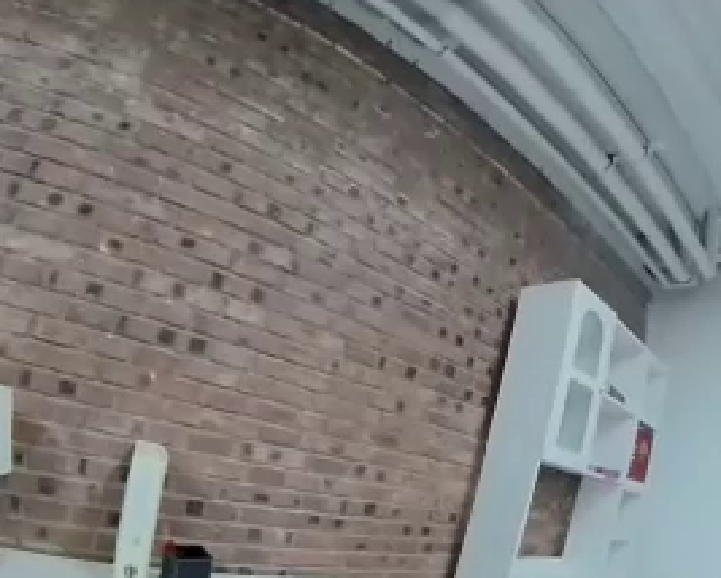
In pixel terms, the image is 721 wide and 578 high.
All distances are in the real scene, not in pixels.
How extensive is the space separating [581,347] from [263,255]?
1149 mm

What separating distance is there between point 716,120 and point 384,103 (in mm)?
1545

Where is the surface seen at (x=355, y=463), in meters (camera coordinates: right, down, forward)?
(-0.028, 0.527, 1.179)

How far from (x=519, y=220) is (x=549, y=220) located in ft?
0.771

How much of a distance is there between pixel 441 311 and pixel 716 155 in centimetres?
175.1

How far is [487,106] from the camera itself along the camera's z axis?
5.500 ft

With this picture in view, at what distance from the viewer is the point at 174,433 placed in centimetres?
96.8

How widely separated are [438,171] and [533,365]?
2.602 ft

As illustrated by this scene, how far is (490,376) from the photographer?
1515 millimetres

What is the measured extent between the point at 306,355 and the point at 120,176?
26.73 inches

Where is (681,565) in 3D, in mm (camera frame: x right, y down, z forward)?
(1553, 1226, 1258)

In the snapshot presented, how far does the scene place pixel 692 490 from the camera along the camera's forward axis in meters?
1.442

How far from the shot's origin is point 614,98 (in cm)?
174.3

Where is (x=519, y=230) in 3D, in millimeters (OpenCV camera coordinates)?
(668, -275, 1736)

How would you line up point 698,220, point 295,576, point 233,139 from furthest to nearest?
point 698,220 > point 233,139 > point 295,576

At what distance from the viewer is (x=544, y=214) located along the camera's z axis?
1.845 metres

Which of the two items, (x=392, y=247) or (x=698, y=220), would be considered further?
(x=698, y=220)

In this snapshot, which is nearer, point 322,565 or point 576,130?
point 322,565

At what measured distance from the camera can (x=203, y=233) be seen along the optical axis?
3.646 feet

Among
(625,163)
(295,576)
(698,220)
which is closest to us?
(295,576)

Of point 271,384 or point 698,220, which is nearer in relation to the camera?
point 271,384

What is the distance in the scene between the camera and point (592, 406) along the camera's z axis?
131.2 centimetres

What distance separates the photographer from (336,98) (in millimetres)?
1386
